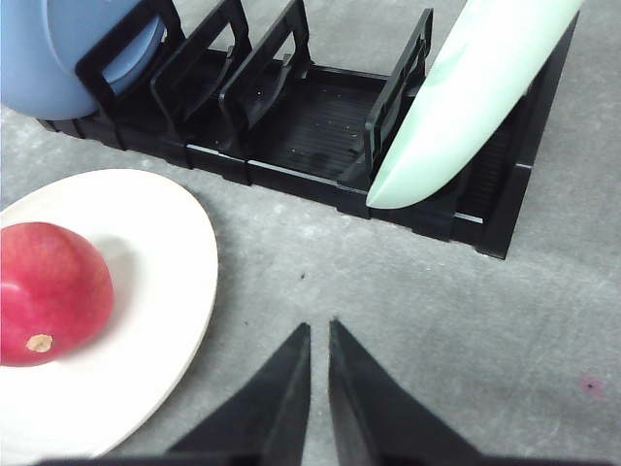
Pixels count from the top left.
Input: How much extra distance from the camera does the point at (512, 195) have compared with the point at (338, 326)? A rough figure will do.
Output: About 3 inches further away.
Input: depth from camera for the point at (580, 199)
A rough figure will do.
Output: Roughly 10 inches from the viewpoint.
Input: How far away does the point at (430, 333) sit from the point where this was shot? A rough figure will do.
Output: Around 9 inches.
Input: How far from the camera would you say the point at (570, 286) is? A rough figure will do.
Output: Roughly 9 inches.
